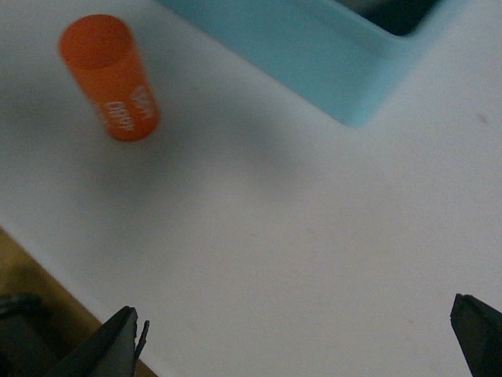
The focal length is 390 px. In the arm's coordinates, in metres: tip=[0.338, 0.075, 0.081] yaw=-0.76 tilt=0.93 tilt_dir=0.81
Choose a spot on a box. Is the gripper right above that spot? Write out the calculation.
Box: at (343, 58)
Where the gripper would land: (253, 357)
Offset right in the picture: about 0.049 m
Offset up in the picture: about 0.165 m
Picture right, in the arm's axes = (cos(yaw), sin(yaw)) = (cos(-0.76), sin(-0.76)) = (0.725, -0.689)
Picture up, in the arm's axes = (-sin(yaw), cos(yaw)) = (0.689, 0.725)
Move = offset right * picture right + offset up * picture up = 0.049 * (0.725, -0.689) + 0.165 * (0.689, 0.725) = (0.149, 0.086) m
Goal = tip + move = (0.338, 0.075) + (0.149, 0.086) = (0.487, 0.161) m
Length of the move = sqrt(0.149^2 + 0.086^2) = 0.172 m
Lined up (within 0.02 m)? 0.172 >= 0.02, so no
